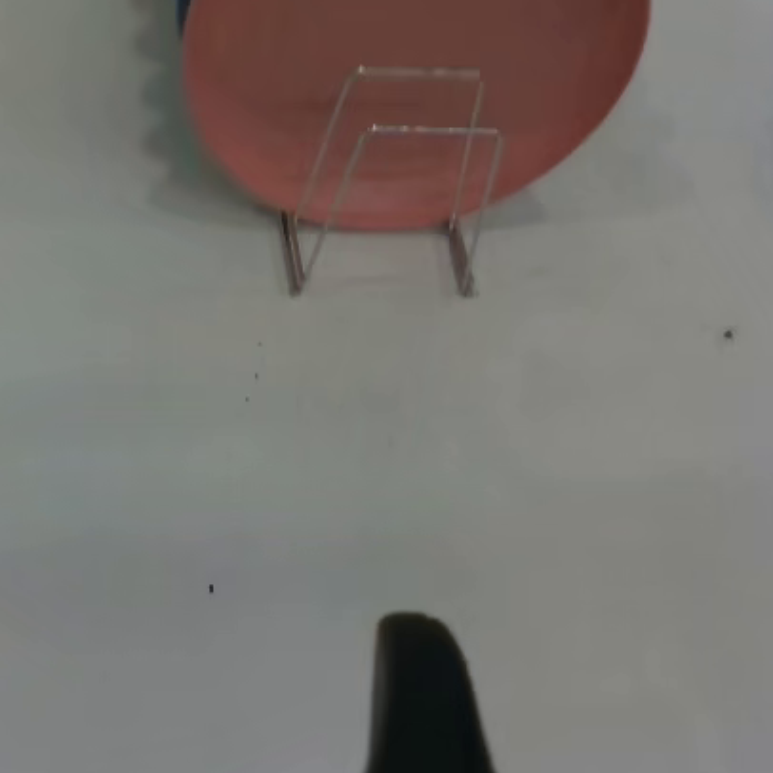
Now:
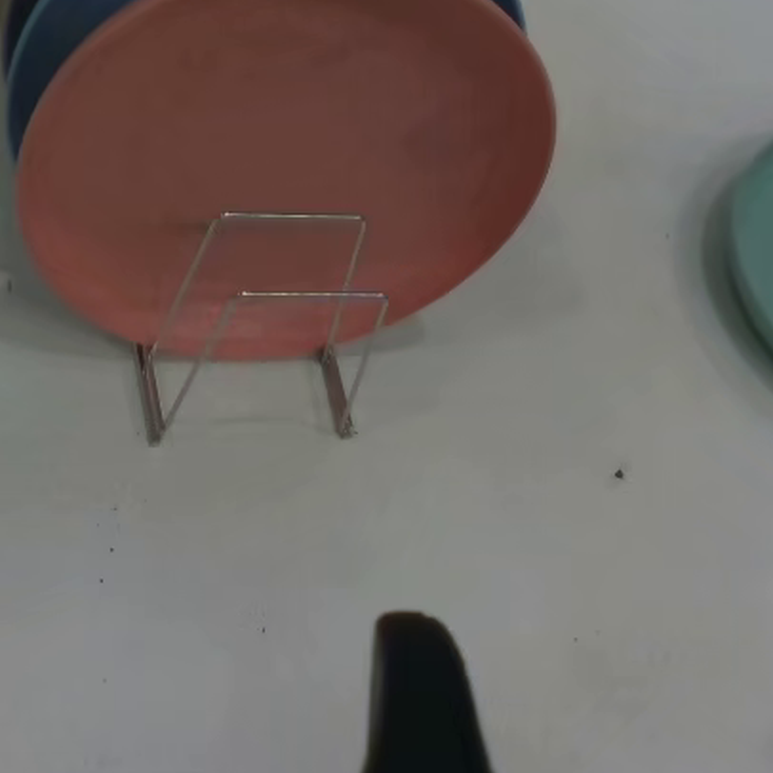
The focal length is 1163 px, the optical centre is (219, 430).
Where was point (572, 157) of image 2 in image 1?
[687, 72]
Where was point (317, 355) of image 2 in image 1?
[443, 227]
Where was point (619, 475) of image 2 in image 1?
[728, 335]
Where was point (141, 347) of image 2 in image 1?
[286, 214]
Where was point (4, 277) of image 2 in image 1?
[172, 163]
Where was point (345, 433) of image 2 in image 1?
[466, 291]
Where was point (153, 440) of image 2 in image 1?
[293, 292]
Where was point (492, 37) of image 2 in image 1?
out of view
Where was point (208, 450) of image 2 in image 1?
[342, 302]
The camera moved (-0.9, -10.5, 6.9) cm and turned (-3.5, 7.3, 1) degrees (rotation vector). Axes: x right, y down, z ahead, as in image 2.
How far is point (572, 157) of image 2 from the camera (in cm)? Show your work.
In image 1: (687, 72)
Lens distortion: small
Corrected for the turn = (687, 72) rotated by (3.5, -7.3, -1) degrees = (523, 3)
Parallax in y = 3 - 157 = -154 px
Pixels from centre = 3 - 430 = -427 px
Depth = (focal length * move down - pixels from centre * move ahead) / parallax = (1163 * (-10.5) - (-427) * 6.9) / (-154) = (-12211.5 - (-2946.3)) / (-154) = -9265.2 / (-154) = 60.2 cm
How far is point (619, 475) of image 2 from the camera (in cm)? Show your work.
In image 1: (728, 335)
Lens distortion: small
Corrected for the turn = (728, 335) rotated by (3.5, -7.3, -1) degrees = (560, 262)
Parallax in y = 262 - 475 = -213 px
Pixels from centre = 262 - 430 = -168 px
Depth = (focal length * move down - pixels from centre * move ahead) / parallax = (1163 * (-10.5) - (-168) * 6.9) / (-213) = (-12211.5 - (-1159.2)) / (-213) = -11052.3 / (-213) = 51.9 cm
